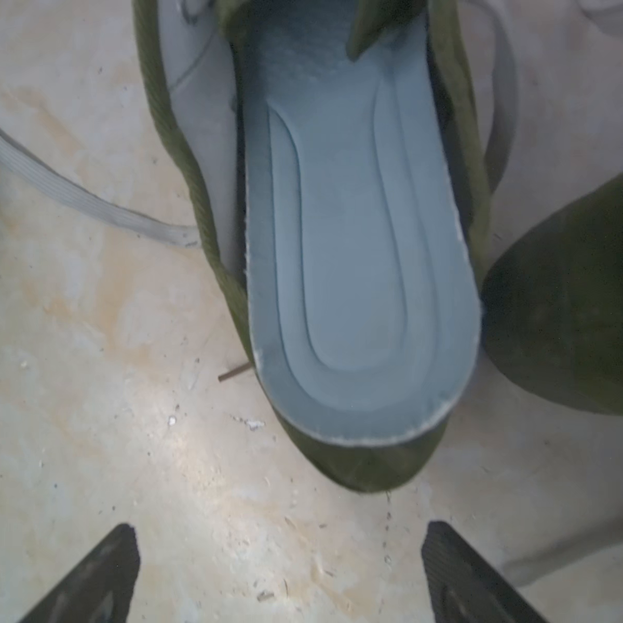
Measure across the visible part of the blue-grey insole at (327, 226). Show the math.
Actual size: about 5.8 cm
Opposite edges: (245, 232), (460, 217)
Size in the image = sqrt((460 - 245)^2 + (232 - 217)^2) = 216 px
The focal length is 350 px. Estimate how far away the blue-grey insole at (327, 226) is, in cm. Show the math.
Depth = focal length * actual size / size in the image = 350 * 5.8 / 216 = 9.4 cm
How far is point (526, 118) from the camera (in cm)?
15.7
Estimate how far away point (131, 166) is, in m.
0.18
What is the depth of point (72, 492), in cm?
18.4
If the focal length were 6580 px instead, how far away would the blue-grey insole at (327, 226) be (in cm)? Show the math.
Depth = focal length * actual size / size in the image = 6580 * 5.8 / 216 = 176.7 cm
